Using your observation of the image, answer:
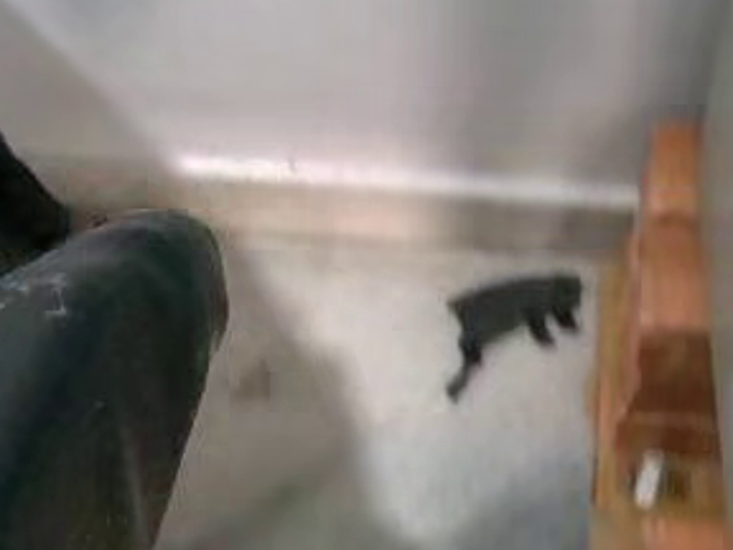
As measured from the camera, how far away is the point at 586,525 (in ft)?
2.672

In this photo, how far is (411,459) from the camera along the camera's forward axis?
0.859 metres

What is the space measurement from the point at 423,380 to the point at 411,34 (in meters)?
0.295

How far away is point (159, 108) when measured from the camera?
2.945 feet

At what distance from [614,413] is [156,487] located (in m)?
0.766

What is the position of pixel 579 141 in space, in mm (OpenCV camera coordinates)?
(177, -111, 849)

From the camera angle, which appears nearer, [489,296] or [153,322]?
[153,322]

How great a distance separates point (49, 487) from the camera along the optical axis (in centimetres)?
6.7

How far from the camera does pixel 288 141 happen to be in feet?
2.971

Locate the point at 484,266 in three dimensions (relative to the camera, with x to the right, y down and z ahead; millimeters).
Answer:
(109, -9, 954)

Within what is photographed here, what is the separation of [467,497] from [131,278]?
78.1 centimetres

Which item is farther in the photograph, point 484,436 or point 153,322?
point 484,436

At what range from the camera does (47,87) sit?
89.8 cm

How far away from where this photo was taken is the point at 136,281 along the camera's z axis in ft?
0.272

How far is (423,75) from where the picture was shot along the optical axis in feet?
2.691

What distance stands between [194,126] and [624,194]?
375mm

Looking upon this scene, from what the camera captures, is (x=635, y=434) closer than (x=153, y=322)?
No

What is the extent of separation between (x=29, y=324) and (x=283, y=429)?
82.3 centimetres

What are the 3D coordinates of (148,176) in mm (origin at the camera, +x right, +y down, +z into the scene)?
(-195, -90, 962)

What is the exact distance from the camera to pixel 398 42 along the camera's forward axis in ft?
2.620

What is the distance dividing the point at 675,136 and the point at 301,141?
321 millimetres
